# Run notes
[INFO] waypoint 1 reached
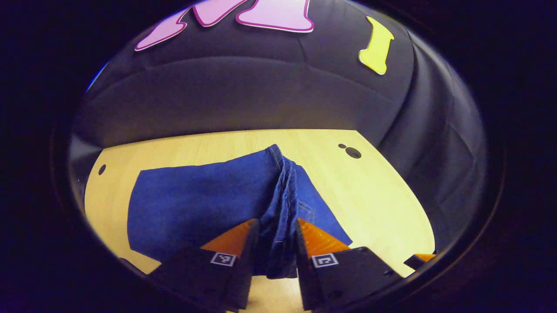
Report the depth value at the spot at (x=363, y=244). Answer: 17.2cm
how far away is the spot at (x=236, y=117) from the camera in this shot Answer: 31.3cm
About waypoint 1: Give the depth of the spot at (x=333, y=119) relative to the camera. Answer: 38.5cm
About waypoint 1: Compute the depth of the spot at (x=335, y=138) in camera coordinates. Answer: 40.4cm
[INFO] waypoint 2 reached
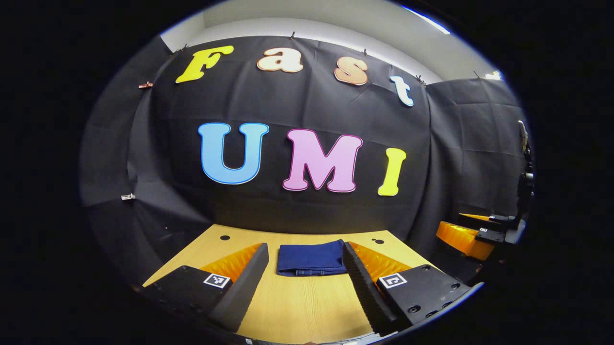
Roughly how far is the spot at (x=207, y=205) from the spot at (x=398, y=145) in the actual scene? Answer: 112.5cm
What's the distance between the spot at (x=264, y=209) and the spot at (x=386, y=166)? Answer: 69.2cm
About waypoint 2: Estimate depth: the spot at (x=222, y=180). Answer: 65.6cm
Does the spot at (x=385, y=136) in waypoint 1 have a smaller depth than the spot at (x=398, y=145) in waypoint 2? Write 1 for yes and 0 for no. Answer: 1
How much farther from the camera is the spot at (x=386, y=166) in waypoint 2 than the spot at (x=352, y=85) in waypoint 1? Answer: 46.5cm
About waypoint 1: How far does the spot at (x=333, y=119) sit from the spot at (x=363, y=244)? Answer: 38.0cm
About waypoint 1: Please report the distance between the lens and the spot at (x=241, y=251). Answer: 7.1cm
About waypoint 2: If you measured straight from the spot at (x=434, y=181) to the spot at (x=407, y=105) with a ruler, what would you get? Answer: 57.8cm
